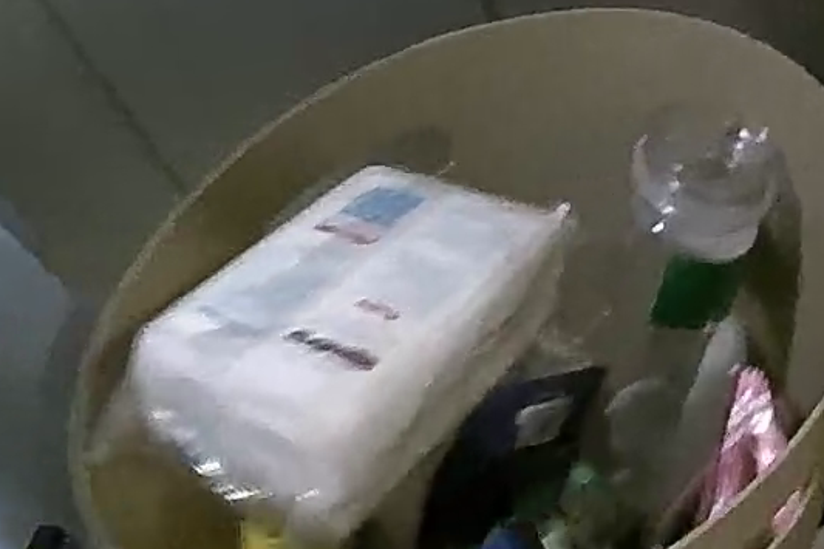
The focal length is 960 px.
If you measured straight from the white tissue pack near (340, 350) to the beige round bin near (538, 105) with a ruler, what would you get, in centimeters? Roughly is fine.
14 cm

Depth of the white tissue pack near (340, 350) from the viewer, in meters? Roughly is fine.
0.20 m

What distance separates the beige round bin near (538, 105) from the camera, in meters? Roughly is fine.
0.30 m

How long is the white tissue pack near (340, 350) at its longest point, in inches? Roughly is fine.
4 in

